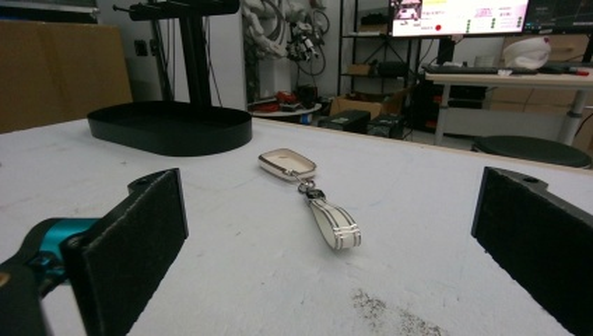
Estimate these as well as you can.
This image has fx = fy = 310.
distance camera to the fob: 1.1 ft
